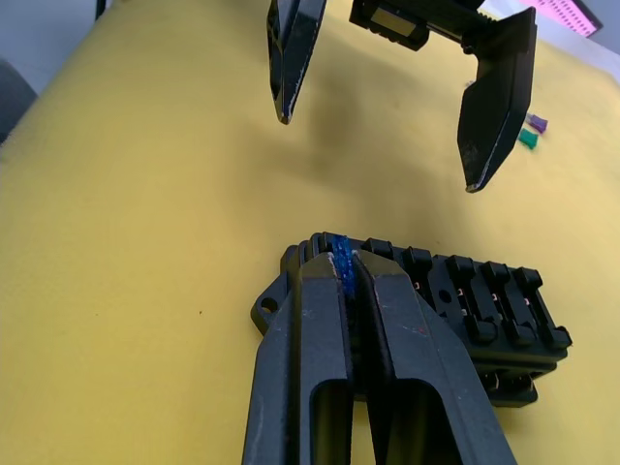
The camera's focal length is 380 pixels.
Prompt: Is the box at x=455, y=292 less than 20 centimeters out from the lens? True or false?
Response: true

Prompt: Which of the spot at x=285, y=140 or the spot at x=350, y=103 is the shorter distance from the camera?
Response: the spot at x=285, y=140

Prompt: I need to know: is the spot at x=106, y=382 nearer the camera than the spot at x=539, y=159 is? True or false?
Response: true

